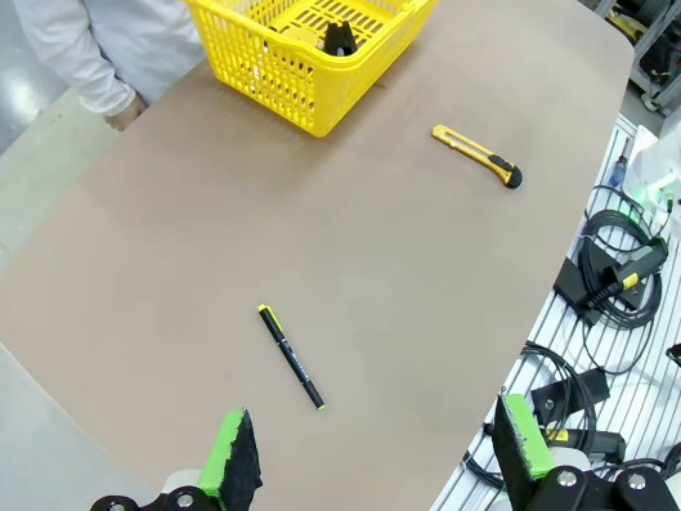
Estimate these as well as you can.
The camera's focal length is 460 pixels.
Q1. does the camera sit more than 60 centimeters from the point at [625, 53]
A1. yep

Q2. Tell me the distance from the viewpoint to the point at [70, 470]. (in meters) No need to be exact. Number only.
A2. 1.20

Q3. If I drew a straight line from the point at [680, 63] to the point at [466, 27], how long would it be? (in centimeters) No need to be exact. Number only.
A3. 234

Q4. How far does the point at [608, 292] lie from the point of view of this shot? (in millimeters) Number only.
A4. 728

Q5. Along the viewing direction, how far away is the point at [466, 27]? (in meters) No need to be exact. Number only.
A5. 0.75

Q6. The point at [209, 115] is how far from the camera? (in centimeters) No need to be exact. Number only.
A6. 61

